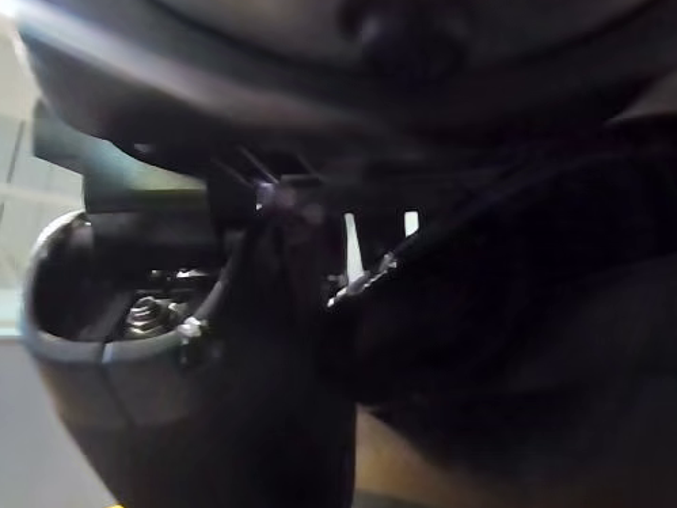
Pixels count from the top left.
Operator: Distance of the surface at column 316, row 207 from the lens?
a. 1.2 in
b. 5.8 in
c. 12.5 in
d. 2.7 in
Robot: d
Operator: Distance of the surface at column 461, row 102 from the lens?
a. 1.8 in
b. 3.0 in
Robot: a
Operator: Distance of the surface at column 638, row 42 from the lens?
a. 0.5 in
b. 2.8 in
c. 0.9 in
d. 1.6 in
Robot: d
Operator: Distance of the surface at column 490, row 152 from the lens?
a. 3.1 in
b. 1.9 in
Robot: b
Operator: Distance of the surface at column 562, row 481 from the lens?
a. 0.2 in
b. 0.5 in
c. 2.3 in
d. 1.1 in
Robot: c
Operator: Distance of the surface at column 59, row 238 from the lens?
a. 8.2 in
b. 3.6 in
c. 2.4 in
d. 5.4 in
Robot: c
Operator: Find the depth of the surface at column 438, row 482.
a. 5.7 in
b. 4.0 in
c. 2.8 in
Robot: c
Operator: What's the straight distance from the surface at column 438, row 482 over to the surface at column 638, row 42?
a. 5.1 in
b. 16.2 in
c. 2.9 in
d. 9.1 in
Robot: c
